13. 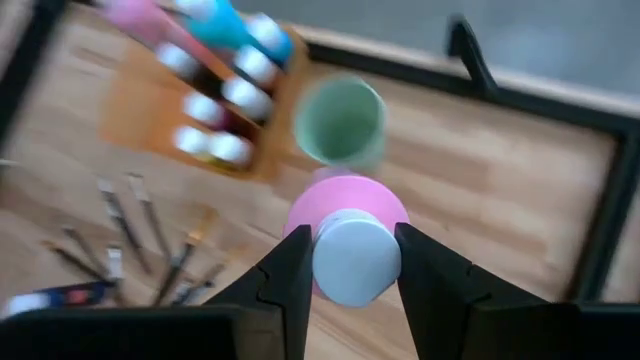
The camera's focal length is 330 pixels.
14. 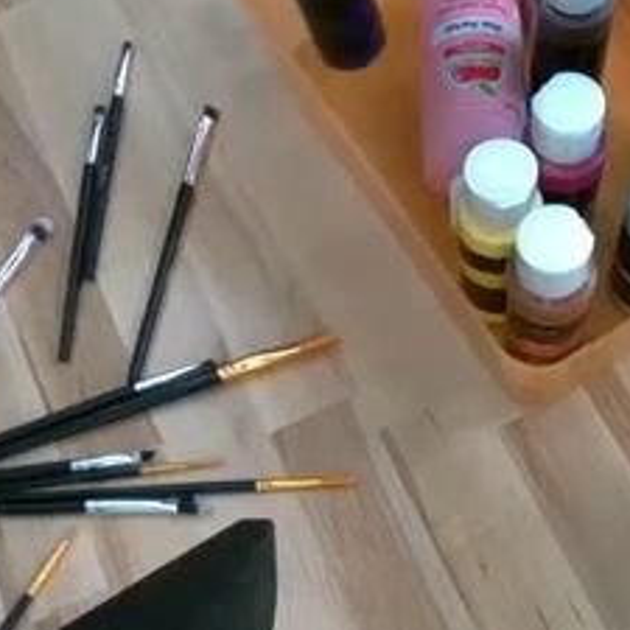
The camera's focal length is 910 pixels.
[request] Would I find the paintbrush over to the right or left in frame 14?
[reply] left
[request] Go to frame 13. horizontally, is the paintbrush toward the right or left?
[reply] left
